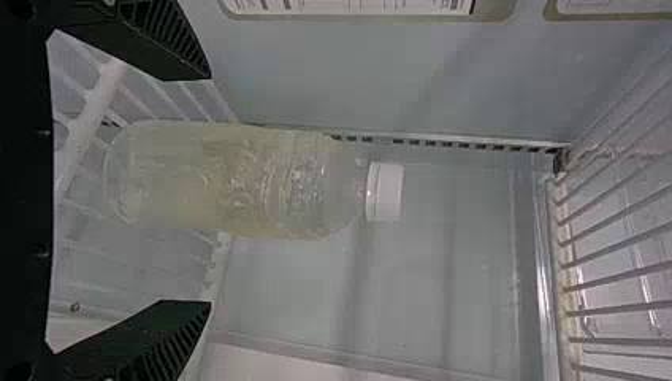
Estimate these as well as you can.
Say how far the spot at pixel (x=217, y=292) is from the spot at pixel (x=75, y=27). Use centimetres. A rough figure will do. 23 centimeters.
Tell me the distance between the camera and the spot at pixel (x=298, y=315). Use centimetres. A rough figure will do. 29 centimeters.
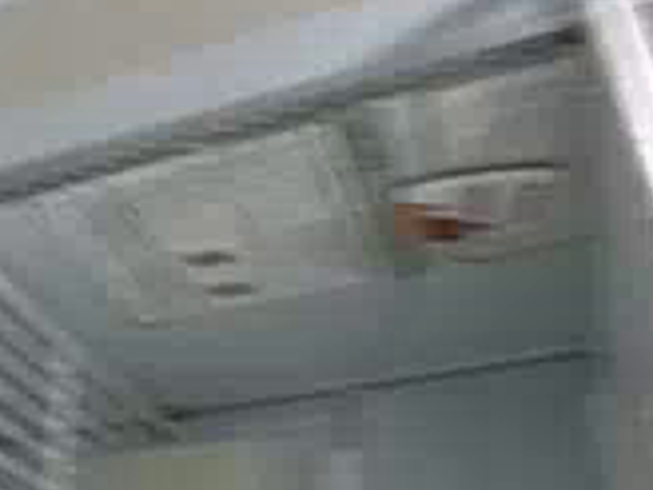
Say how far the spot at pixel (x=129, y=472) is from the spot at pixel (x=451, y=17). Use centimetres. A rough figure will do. 28 centimeters.
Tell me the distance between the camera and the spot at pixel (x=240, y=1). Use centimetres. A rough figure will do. 30 centimeters.
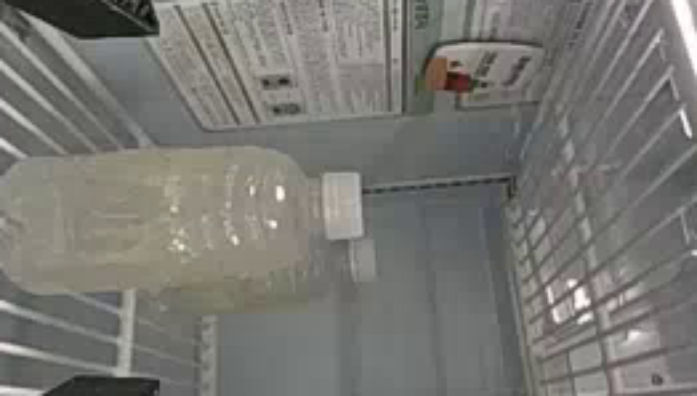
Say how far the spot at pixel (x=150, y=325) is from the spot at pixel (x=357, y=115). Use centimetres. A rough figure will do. 20 centimeters.
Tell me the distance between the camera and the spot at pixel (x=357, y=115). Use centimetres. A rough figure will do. 41 centimeters.
